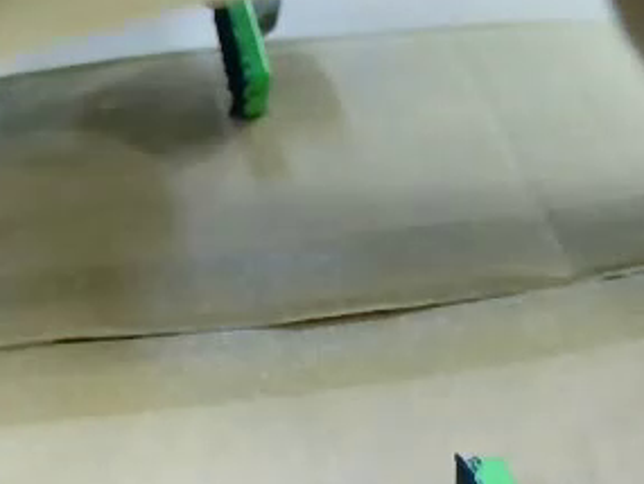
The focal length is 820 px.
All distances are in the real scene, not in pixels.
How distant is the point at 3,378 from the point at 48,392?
0.053 ft

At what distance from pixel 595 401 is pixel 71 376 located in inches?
5.71

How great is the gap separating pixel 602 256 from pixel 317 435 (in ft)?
0.38

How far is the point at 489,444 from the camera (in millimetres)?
201

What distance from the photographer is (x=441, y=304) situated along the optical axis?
0.793ft

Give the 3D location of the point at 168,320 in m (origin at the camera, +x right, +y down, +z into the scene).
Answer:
(-0.045, 0.023, 0.237)

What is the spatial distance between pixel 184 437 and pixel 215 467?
0.01 m

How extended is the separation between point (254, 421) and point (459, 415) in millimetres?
54

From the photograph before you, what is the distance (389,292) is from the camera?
0.25 metres

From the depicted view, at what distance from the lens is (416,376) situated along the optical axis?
0.721 ft

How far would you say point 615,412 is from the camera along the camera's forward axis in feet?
0.68

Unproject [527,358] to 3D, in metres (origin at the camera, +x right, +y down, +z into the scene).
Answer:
(0.058, 0.032, 0.224)

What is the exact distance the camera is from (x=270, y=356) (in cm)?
22.5

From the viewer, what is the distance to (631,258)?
0.26m

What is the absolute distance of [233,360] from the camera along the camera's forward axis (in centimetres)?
22.4

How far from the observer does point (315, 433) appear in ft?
0.67

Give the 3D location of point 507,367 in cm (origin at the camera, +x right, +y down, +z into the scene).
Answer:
(5.2, 3.4, 22.1)
